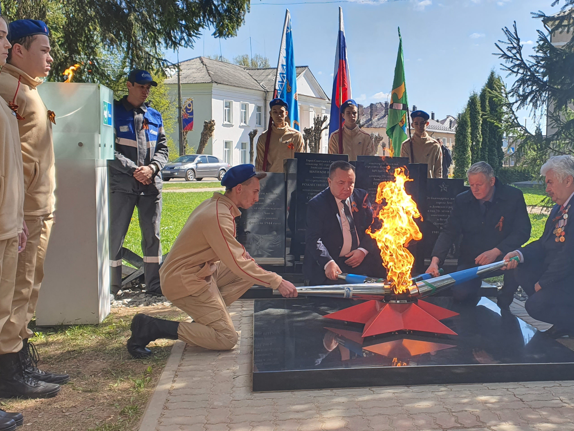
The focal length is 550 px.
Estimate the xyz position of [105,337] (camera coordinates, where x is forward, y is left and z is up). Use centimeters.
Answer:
(542, 176, -118)

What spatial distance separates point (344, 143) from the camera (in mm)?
8822

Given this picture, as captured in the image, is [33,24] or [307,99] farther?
[307,99]

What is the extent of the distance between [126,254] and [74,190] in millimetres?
1988

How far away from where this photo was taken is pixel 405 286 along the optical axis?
192 inches

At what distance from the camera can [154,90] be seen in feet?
106

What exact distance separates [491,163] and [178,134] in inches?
909

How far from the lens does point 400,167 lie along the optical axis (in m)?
7.39

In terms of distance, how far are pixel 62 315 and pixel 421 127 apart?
6004mm

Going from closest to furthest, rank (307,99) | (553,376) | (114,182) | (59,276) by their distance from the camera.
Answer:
(553,376) → (59,276) → (114,182) → (307,99)

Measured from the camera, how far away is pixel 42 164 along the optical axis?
4307mm

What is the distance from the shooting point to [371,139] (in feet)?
29.0

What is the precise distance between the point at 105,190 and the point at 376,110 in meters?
63.8

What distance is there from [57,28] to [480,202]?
24.4 ft

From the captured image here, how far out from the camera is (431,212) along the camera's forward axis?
26.0 ft

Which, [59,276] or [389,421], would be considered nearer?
[389,421]

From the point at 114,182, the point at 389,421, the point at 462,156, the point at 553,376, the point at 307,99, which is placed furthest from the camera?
the point at 307,99

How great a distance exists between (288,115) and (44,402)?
25.2 ft

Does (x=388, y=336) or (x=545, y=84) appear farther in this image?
(x=545, y=84)

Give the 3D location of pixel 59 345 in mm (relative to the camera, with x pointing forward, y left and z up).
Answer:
(5165, 2098, -1203)

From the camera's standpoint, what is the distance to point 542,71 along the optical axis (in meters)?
7.50

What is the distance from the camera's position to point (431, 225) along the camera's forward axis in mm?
7907

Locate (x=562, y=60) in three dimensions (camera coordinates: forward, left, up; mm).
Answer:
(7293, -3683, 2072)
